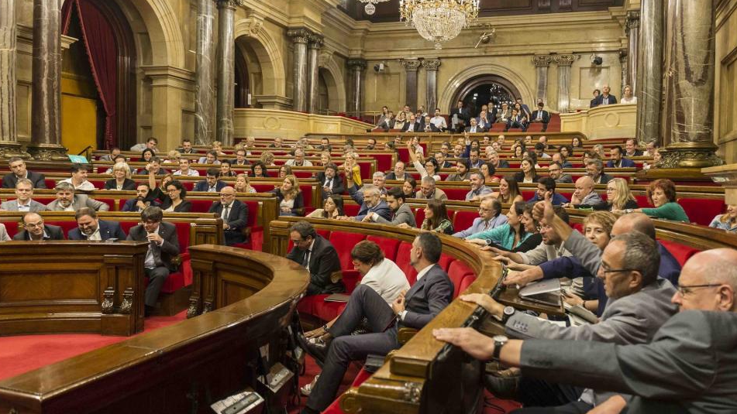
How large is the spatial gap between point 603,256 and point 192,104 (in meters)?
13.3

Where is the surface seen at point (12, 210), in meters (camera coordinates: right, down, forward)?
(-3.25, 0.03, 5.73)

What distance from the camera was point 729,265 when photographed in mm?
1466

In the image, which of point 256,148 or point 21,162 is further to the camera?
point 256,148

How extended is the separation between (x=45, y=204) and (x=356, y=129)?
12631mm

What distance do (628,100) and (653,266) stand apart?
483 inches

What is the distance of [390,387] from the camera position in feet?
4.44

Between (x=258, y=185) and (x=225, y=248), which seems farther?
(x=258, y=185)

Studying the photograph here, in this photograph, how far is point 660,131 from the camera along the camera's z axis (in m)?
9.37

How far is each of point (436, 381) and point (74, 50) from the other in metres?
13.2

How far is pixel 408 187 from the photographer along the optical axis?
659 centimetres

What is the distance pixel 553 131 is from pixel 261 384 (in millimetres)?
15735

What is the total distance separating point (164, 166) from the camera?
30.9 ft

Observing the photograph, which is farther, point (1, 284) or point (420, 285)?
point (1, 284)

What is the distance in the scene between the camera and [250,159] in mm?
11325

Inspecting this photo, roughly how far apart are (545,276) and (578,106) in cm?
1824

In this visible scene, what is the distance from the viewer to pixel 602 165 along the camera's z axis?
656cm

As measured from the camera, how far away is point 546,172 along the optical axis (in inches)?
314

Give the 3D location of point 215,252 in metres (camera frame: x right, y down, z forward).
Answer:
(-0.92, 0.27, 3.76)

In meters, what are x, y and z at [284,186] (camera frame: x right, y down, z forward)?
(-0.91, -0.23, 6.81)

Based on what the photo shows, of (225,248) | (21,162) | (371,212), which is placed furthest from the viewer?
(21,162)

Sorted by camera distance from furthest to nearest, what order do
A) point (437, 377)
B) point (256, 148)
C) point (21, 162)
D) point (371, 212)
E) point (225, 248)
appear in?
point (256, 148)
point (21, 162)
point (371, 212)
point (225, 248)
point (437, 377)

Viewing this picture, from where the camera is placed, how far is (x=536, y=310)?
2167 mm
